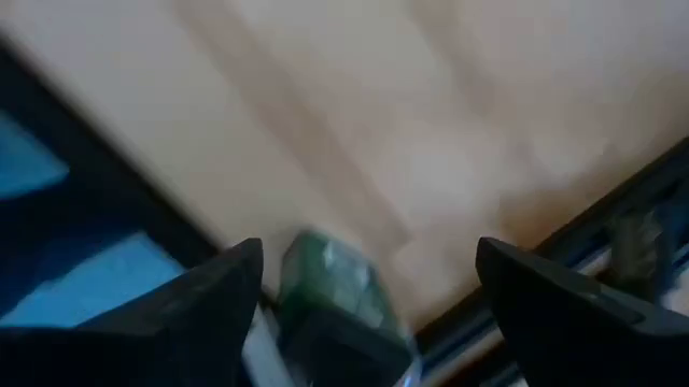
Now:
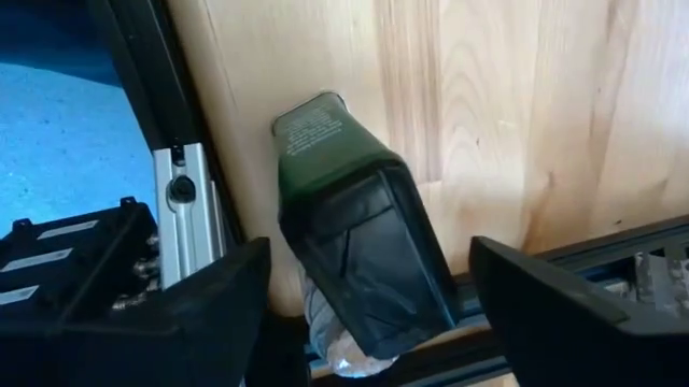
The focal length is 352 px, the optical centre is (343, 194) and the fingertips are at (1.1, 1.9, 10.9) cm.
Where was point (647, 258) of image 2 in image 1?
[617, 224]
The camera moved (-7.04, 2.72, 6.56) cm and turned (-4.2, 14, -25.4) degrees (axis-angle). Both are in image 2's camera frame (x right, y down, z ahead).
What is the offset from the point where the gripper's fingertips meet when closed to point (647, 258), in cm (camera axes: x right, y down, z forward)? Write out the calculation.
In image 1: (617, 224)
Lens distortion: small
With the camera's turn undone = (617, 224) rotated by (4.2, -14, 25.4) degrees = (472, 278)
Disparity in x = 472 - 647 = -175 px
Pixels from centre = 472 - 343 = 129 px
Depth = (focal length * move right - pixels from centre * move ahead) / disparity = (352 * (-7.04) - 129 * 6.56) / (-175) = (-2478.08 - 846.24) / (-175) = -3324.32 / (-175) = 19.0 cm
Right of the camera ~ 16.6 cm
Down from the camera ~ 3.5 cm
Offset = (right, down, depth) - fingertips = (16.6, 3.5, 19.0) - (1.1, 1.9, 10.9) = (15.5, 1.6, 8.1) cm
Between the fingers? no
